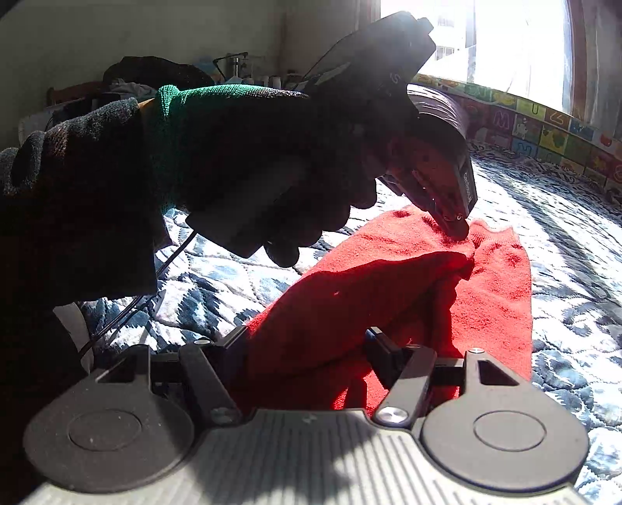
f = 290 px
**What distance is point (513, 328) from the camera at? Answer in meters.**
around 0.175 m

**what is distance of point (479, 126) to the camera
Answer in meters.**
around 1.362 m

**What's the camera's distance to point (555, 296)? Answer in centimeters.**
around 23.6 cm

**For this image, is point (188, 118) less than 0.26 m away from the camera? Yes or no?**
yes

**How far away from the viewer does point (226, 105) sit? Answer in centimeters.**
around 12.4 cm

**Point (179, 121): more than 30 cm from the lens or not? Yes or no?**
no

